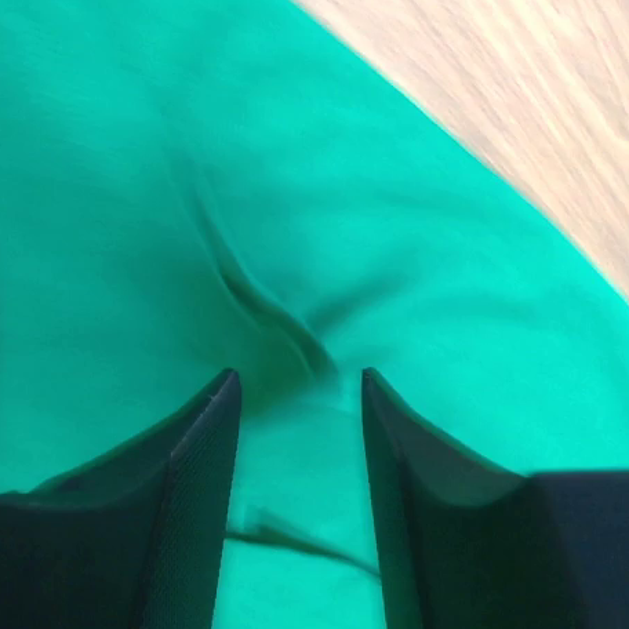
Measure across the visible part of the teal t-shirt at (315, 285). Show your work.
Actual size ≈ 18.7 cm
Opposite edges: (315, 25), (315, 540)
Size in the image = 540 − 25 = 515 px
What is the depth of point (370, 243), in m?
0.18
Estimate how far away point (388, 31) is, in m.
0.17
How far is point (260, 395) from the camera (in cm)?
18.3
